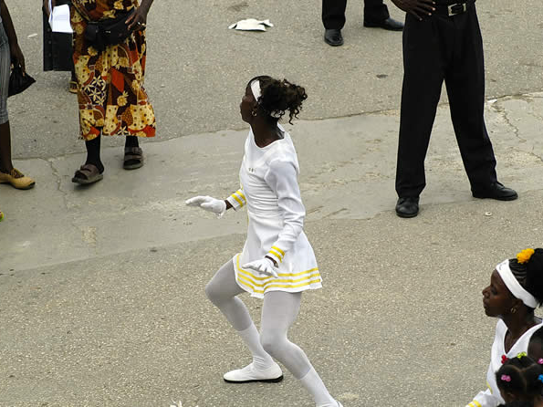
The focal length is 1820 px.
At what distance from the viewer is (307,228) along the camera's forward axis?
12110 mm

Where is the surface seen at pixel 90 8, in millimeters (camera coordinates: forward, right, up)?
(12635, -1253, 1351)

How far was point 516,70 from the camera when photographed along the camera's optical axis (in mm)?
16478

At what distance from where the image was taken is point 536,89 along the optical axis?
51.9 feet

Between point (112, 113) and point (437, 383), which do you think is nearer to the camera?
point (437, 383)

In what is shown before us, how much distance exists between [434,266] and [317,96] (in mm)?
4864

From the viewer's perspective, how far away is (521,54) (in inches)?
670

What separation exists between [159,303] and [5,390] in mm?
1613

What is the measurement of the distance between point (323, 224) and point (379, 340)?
2.59 m

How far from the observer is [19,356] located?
964 centimetres

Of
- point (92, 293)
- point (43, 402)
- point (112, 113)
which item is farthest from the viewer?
point (112, 113)

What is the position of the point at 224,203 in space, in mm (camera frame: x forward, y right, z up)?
(8804, -225, -2)

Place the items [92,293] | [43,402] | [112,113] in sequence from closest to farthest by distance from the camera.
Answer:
[43,402] → [92,293] → [112,113]

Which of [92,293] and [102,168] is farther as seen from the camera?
[102,168]

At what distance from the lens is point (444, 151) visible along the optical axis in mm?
14186

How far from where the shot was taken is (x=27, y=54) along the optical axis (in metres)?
17.3

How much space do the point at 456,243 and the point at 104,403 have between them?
3.52m

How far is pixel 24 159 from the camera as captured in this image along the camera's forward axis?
14070 millimetres

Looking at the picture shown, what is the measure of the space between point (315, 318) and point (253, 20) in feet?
28.7

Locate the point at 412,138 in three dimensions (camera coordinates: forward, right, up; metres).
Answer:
(12.27, 0.95, 0.44)

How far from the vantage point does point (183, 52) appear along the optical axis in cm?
1739

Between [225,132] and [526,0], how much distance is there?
5.75 metres

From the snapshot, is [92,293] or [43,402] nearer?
[43,402]
